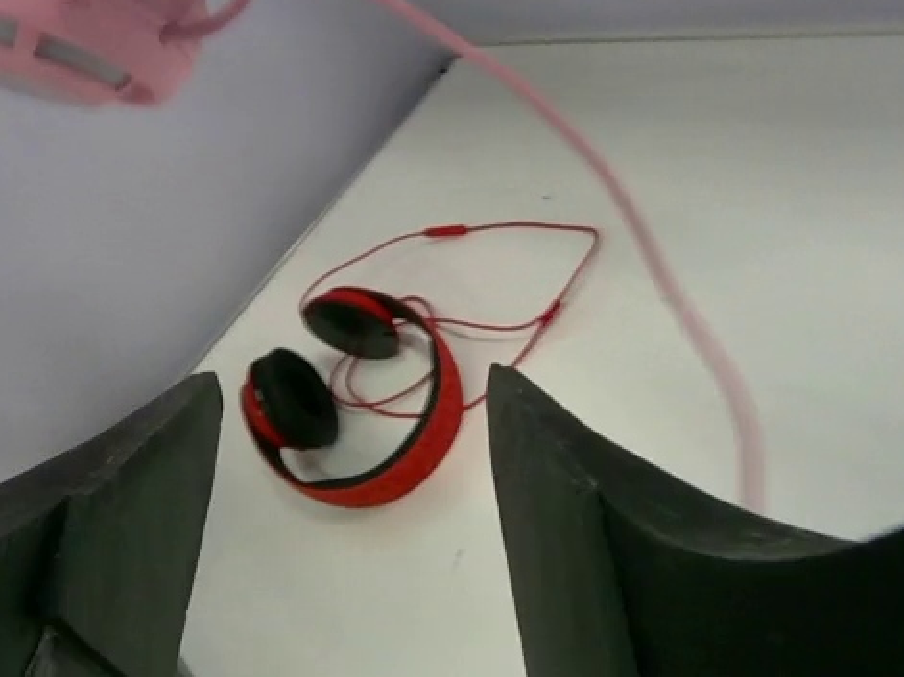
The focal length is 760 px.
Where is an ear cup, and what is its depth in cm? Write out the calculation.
Location: (288, 405)
Edge pixels: (290, 351), (290, 447)
Apparent size = 447 - 351 = 96 px
True size ≈ 8.0 cm
Distance = focal length * true size / apparent size = 760 * 8.0 / 96 = 63.3 cm
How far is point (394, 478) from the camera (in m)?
0.536
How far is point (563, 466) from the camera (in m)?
0.093
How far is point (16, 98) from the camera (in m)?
0.737
